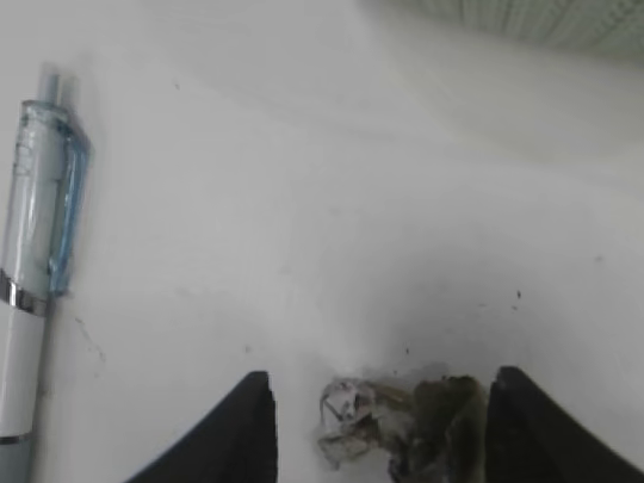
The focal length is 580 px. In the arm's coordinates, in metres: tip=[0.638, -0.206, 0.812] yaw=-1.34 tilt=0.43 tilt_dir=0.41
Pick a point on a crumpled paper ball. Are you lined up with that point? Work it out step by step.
Crumpled paper ball: at (412, 459)
Going straight down, the gripper lands at: (385, 363)
Error right in the image ~ 0.007 m
Error up in the image ~ -0.014 m
Image right, in the arm's axes = (cos(yaw), sin(yaw)) = (cos(-1.34), sin(-1.34)) = (0.229, -0.973)
Image up, in the arm's axes = (-sin(yaw), cos(yaw)) = (0.973, 0.229)
Move = error right * image right + error up * image up = 0.007 * (0.229, -0.973) + (-0.014) * (0.973, 0.229) = (-0.012, -0.010) m
New position = tip + move = (0.638, -0.206) + (-0.012, -0.010) = (0.626, -0.216) m
Distance to move = sqrt((-0.012)**2 + (-0.010)**2) = 0.016 m
Lined up (within 0.02 m)? 0.016 < 0.02, so yes
